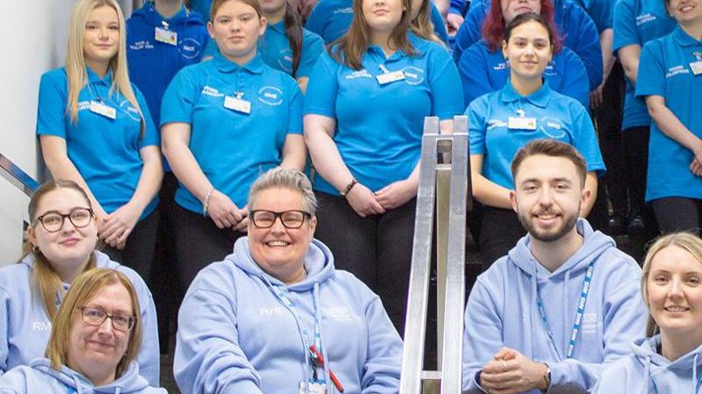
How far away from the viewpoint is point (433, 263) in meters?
5.72

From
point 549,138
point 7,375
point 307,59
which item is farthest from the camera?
point 307,59

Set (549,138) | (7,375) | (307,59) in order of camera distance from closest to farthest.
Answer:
(7,375) → (549,138) → (307,59)

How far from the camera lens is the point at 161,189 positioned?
17.9 ft

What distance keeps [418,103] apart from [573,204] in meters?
1.23

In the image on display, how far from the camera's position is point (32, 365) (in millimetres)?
3752

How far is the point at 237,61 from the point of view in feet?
18.3

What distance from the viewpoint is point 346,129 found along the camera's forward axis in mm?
5357

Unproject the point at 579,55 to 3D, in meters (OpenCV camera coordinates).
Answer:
(0.95, -0.59, 6.36)

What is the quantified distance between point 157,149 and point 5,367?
1.49m

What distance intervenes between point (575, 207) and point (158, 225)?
5.52 ft

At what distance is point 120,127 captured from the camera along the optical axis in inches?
210

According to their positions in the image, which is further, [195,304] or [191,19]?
[191,19]

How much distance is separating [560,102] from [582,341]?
54.4 inches

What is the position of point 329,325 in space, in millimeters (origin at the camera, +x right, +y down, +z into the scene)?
(-59, 350, 4181)

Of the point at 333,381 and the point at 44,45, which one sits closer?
the point at 333,381

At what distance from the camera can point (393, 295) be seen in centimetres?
500

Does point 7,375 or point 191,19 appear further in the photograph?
point 191,19

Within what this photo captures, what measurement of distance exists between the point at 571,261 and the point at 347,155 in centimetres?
127

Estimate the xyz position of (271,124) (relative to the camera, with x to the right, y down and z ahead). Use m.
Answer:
(-0.28, -0.26, 5.41)

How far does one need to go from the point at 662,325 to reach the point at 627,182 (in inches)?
97.1

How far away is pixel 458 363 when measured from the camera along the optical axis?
3273 mm

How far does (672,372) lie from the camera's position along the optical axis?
12.0ft
